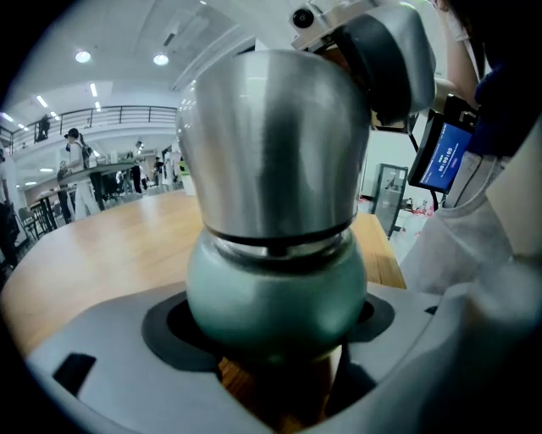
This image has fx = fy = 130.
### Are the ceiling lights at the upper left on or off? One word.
On

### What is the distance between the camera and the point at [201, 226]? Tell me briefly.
10.0 inches, roughly.

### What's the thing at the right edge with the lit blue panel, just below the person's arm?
It's a small dark device with a blue screen showing white text.

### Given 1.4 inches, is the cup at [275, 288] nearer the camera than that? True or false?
false

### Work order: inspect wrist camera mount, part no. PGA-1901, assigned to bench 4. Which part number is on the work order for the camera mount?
Part no. PGA-1901

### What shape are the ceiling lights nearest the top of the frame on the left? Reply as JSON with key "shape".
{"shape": "round"}

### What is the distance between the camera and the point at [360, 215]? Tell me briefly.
Around 13.5 inches.

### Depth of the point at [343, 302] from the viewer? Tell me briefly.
About 2.5 inches.

